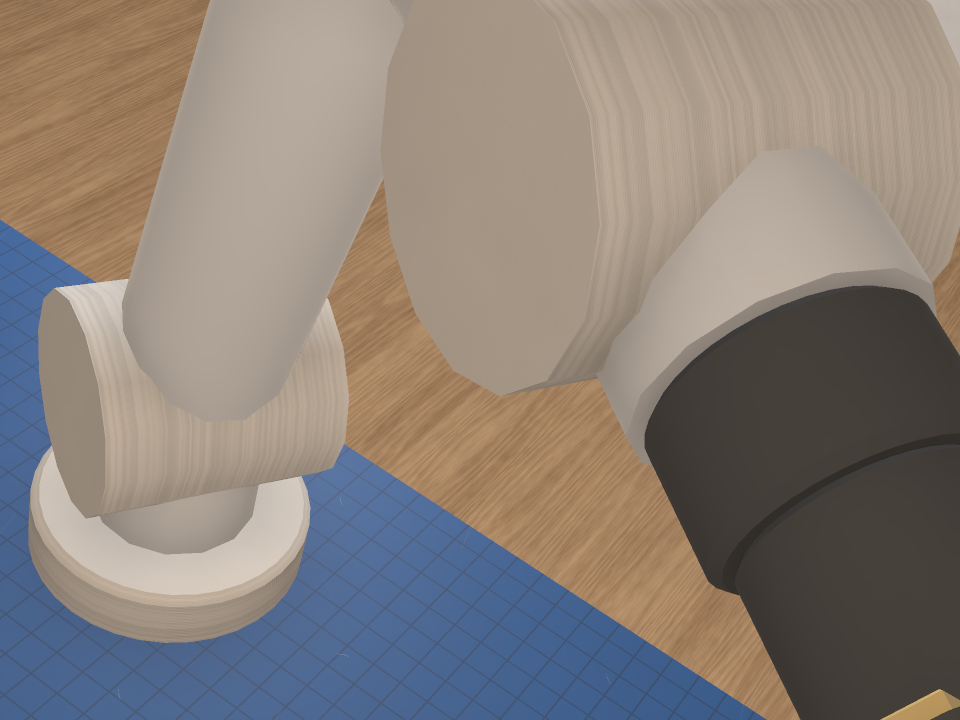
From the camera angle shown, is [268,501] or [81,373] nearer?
[81,373]

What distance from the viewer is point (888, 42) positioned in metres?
0.380

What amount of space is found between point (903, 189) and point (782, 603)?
11.4 cm

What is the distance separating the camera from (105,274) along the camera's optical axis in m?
2.185

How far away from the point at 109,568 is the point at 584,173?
0.459 metres

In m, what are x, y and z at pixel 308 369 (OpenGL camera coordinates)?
(-0.078, -0.004, -0.698)

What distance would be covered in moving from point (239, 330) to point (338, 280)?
1685 mm

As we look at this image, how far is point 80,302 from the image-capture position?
0.672 meters

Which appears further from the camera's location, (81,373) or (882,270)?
(81,373)

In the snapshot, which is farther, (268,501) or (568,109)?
(268,501)

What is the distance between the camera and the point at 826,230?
1.131ft

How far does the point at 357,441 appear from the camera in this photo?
205.1cm

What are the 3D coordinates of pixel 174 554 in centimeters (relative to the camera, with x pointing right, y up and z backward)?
(-14.7, -9.4, -74.2)

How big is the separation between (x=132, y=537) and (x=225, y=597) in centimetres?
5.3

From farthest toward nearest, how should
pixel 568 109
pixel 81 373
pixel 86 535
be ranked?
pixel 86 535
pixel 81 373
pixel 568 109

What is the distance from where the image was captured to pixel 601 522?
204.3 cm

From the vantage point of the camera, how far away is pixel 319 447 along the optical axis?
714 mm

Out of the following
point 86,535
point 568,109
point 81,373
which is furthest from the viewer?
point 86,535

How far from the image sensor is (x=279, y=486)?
2.597 ft

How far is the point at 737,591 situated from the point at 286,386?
0.367 metres

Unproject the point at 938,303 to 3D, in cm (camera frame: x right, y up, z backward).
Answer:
(78.0, 9.6, -262.7)

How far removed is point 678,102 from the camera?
1.127ft

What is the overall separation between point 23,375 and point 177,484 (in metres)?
0.212
